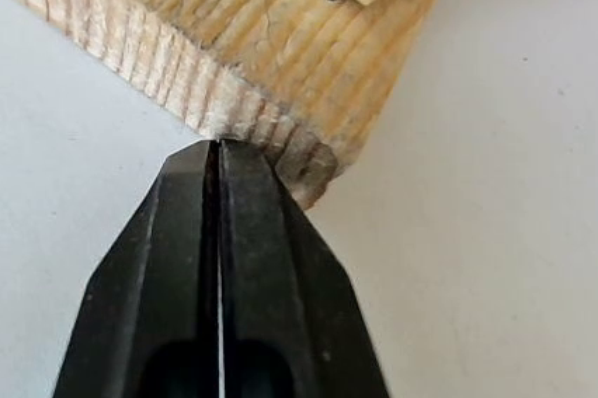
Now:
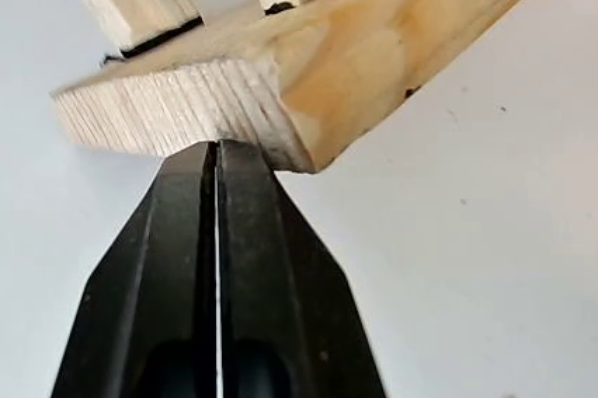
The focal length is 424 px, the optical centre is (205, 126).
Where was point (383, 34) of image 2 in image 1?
moved
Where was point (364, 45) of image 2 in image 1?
moved
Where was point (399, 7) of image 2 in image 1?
moved
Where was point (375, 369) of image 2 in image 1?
on the gripper
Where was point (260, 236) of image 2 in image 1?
on the gripper
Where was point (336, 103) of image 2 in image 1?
moved
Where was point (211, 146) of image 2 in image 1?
on the gripper
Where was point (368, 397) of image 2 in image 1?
on the gripper
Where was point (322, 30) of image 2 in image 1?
moved
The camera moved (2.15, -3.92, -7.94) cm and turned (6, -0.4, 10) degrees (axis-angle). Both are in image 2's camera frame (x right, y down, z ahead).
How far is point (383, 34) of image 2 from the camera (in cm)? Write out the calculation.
Match in image 1: it moved, so can't triangulate
Depth by eye ≈ 8.9 cm
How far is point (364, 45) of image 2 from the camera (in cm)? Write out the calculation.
Match in image 1: it moved, so can't triangulate
Depth by eye ≈ 8.7 cm
